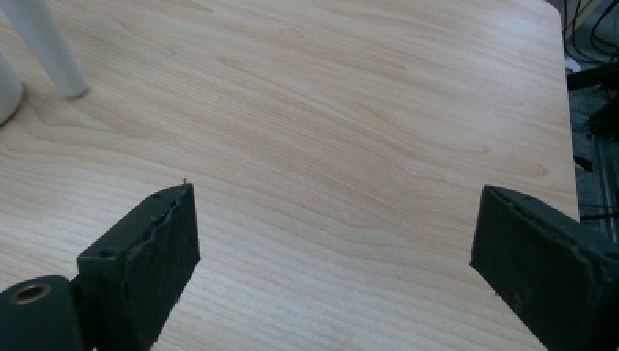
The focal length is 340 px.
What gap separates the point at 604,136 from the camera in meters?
1.300

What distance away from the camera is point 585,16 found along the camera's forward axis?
1.293m

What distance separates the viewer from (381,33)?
0.308 m

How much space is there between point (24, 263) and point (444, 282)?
0.225 metres

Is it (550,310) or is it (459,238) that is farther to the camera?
(459,238)

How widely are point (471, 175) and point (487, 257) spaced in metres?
0.165

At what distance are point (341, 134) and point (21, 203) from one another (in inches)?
7.75

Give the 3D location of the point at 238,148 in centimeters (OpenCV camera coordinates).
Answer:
(-4.7, -1.8, 22.5)

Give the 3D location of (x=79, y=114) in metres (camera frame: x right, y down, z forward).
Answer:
(-0.154, -0.041, 0.225)

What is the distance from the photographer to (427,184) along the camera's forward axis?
0.746ft

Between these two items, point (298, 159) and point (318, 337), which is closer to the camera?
point (318, 337)

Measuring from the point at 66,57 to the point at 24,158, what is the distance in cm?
6.7

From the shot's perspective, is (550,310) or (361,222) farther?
(361,222)

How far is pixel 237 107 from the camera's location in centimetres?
24.3

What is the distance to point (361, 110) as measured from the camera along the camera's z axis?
25.5 centimetres

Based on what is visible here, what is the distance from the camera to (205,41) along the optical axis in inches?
10.94

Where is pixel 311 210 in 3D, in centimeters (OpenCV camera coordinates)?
(0.1, 2.1, 20.8)

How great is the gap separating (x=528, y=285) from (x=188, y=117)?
216 millimetres

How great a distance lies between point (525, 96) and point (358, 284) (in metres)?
0.220

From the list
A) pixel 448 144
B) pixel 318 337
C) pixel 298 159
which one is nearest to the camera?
pixel 318 337

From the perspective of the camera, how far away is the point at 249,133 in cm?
23.3

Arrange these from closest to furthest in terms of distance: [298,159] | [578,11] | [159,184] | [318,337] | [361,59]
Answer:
1. [318,337]
2. [159,184]
3. [298,159]
4. [361,59]
5. [578,11]

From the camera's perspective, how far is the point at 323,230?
0.202 m
